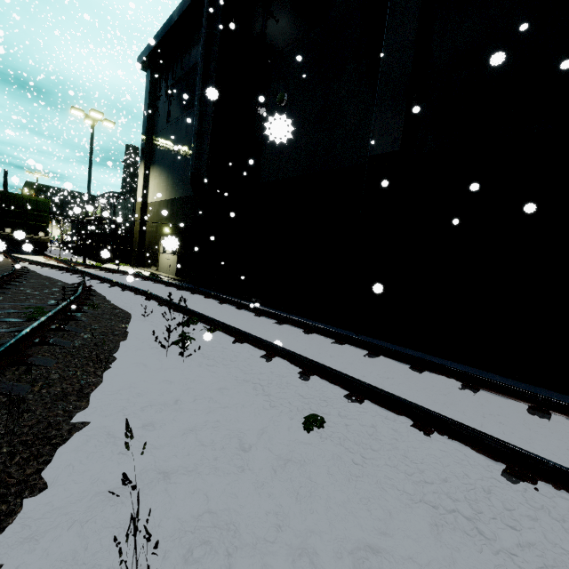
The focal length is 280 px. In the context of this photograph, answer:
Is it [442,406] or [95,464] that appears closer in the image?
[95,464]

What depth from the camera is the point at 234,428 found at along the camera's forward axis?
2.97 metres

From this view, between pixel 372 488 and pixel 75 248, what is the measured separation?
131 feet

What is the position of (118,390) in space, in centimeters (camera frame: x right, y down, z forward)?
(-201, 129, 345)

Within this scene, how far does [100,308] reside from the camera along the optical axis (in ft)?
23.2

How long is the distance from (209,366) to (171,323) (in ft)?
8.39

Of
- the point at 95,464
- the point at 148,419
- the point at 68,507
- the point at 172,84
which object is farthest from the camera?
the point at 172,84

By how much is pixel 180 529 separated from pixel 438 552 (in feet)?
5.56

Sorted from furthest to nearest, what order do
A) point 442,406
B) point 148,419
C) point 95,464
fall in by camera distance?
point 442,406 > point 148,419 > point 95,464

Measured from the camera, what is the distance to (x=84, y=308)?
6.82 metres

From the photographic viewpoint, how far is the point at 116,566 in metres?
1.57

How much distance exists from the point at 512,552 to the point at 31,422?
12.9 feet

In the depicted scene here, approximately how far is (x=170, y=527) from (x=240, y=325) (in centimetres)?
511

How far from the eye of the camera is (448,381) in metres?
4.74

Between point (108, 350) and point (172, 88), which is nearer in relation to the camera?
point (108, 350)

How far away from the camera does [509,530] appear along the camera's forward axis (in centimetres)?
205

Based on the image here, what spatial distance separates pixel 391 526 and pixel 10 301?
865cm

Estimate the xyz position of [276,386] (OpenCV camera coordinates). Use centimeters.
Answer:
(-12, 142, 396)

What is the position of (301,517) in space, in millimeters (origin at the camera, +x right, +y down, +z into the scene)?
(123, 1658, 2021)

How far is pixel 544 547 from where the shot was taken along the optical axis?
6.37 ft

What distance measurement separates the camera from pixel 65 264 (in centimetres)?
1586

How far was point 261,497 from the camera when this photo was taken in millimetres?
2145

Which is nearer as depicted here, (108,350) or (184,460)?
(184,460)
